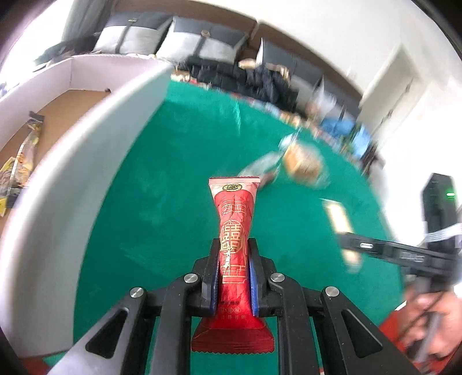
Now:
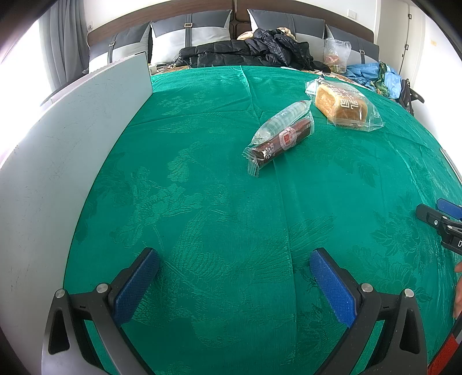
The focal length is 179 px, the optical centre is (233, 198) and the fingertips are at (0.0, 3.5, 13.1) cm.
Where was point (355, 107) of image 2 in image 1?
[310, 172]
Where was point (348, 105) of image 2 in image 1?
[305, 169]
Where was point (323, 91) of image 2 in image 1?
[291, 152]
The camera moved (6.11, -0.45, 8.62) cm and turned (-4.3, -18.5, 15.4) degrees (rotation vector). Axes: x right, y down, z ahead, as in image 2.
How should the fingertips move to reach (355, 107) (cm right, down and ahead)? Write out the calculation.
In image 1: (310, 172)
Lens distortion: too large to triangulate
Depth by eye ≈ 18.8 cm
Right of the camera ≈ 17.7 cm
Down from the camera ≈ -13.1 cm
From the fingertips = (right, down, depth) - fingertips = (17.7, -13.1, 18.8) - (0.0, 3.5, 13.1) = (17.7, -16.6, 5.7) cm
Would closing now pinch that exact spot? no
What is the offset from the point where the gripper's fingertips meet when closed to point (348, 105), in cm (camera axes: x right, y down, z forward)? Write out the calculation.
In image 1: (305, 169)
Lens distortion: too large to triangulate
Depth by eye ≈ 18.8 cm
Right of the camera ≈ 16.1 cm
Down from the camera ≈ -13.0 cm
From the fingertips = (right, down, depth) - fingertips = (16.1, -13.0, 18.8) - (0.0, 3.5, 13.1) = (16.1, -16.5, 5.7) cm
Would closing now pinch that exact spot? no
